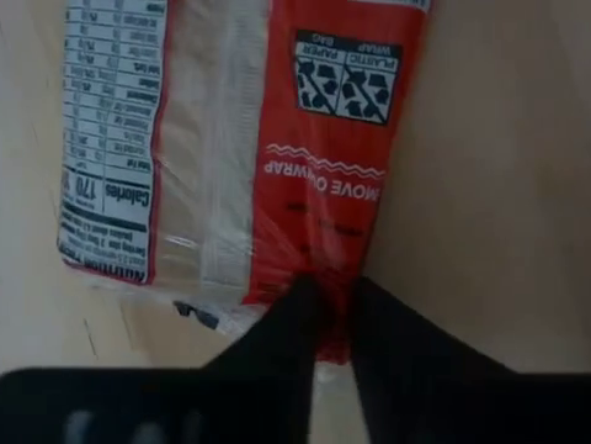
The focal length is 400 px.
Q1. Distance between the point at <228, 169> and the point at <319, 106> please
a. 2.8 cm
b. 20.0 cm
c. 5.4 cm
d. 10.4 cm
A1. a

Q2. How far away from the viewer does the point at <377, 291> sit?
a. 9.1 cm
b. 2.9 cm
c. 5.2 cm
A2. a

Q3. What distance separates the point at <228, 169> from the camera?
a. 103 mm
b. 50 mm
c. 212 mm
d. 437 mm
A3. a

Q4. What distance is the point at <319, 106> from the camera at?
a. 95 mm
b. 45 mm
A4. a

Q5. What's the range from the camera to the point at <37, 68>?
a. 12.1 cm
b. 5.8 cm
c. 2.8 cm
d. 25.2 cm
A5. a

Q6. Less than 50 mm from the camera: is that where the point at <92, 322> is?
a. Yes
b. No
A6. b

